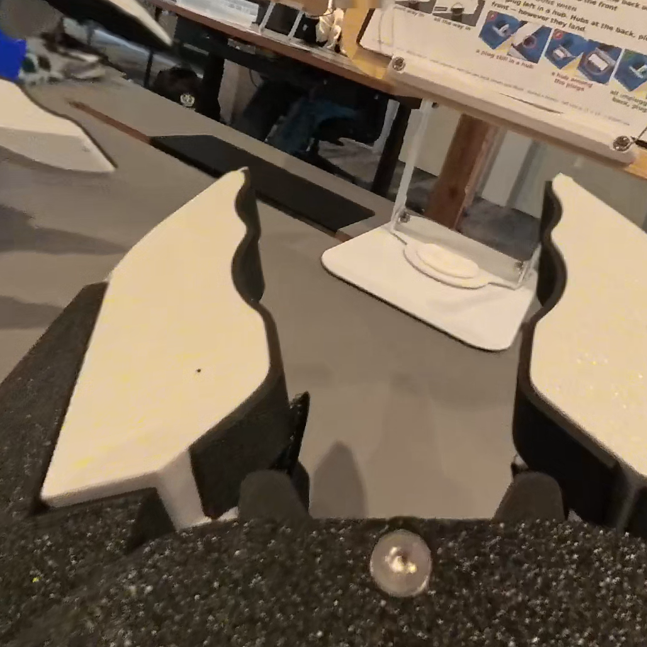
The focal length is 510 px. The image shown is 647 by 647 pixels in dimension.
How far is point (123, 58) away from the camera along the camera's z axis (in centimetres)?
433.6

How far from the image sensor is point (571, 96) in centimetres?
34.7

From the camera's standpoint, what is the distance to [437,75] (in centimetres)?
36.8

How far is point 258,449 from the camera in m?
0.078

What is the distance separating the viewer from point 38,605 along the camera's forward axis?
6.1 centimetres

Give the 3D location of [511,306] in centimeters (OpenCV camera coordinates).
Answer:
(16.6, -1.7, 43.0)

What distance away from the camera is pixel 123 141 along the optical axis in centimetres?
54.0

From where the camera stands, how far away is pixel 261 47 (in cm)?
198.3

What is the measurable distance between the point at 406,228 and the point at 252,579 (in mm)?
491

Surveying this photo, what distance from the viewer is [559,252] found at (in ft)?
0.292

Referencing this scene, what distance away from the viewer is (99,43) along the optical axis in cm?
456.4

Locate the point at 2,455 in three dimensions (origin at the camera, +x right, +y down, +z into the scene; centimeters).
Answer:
(-3.8, 1.4, 7.3)

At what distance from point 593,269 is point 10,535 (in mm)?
88

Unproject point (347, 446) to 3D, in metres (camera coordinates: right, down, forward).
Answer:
(0.014, 0.054, 0.260)
